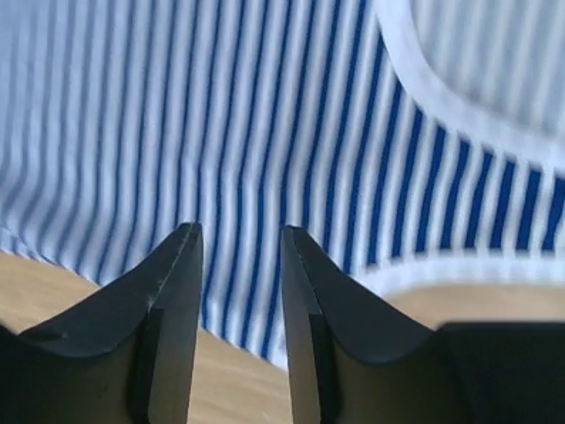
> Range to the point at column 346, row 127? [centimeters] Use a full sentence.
In this image, the depth of the point at column 346, row 127 is roughly 22.8 centimeters.
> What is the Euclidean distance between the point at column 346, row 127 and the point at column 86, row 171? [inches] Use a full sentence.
The distance of the point at column 346, row 127 from the point at column 86, row 171 is about 4.8 inches.
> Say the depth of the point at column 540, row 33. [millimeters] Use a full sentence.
The range from the camera to the point at column 540, row 33 is 206 millimeters.
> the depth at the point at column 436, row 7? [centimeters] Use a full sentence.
The point at column 436, row 7 appears at a camera distance of 21.1 centimeters.
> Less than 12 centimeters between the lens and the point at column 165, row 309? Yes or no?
yes
